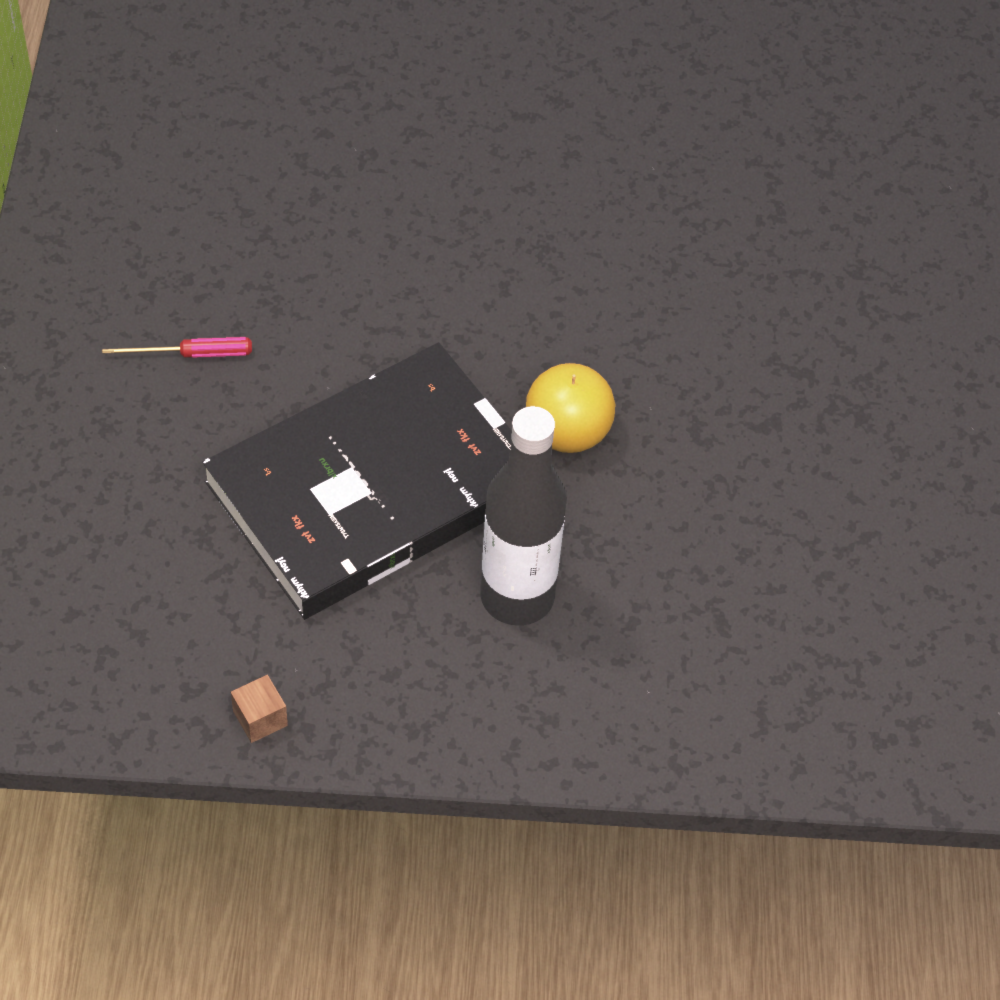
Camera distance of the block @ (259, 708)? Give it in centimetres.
163 centimetres.
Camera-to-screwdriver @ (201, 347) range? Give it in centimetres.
184 centimetres.
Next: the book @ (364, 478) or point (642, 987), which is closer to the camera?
The book @ (364, 478).
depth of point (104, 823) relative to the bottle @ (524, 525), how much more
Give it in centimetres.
71 centimetres.
